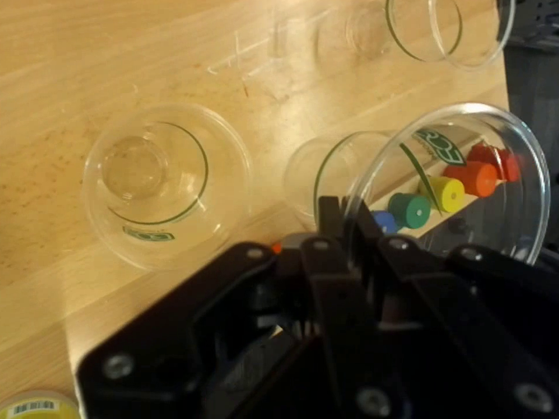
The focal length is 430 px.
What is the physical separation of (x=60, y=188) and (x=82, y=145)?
34 millimetres

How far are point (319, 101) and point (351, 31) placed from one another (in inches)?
2.89

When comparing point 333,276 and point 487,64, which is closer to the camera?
point 333,276

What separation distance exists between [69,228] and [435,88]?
38.9 cm

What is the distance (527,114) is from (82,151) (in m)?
2.321

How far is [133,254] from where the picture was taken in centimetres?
33.7

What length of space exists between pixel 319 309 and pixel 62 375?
1.026 feet

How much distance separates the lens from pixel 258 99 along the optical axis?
1.204ft

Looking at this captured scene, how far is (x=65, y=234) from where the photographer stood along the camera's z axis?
1.015 feet

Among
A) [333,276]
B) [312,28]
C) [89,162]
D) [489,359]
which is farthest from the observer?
[312,28]

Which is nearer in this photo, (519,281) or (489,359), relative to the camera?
(489,359)

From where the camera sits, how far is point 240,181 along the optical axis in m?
0.373

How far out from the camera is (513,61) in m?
1.996

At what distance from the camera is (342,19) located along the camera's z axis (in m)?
0.395

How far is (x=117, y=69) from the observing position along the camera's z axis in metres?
0.308

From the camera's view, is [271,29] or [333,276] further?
[271,29]

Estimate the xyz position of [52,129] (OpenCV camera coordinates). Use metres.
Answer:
(-0.157, -0.055, 0.294)

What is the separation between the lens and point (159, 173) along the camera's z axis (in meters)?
0.336

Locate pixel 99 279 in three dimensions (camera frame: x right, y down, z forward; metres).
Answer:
(-0.139, 0.054, 0.328)

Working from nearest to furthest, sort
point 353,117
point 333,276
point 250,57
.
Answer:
point 333,276 → point 250,57 → point 353,117

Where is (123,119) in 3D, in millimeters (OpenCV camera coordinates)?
(-116, -67, 315)

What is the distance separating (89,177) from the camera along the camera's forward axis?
1.019 feet

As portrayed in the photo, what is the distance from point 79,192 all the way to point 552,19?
5.320 ft
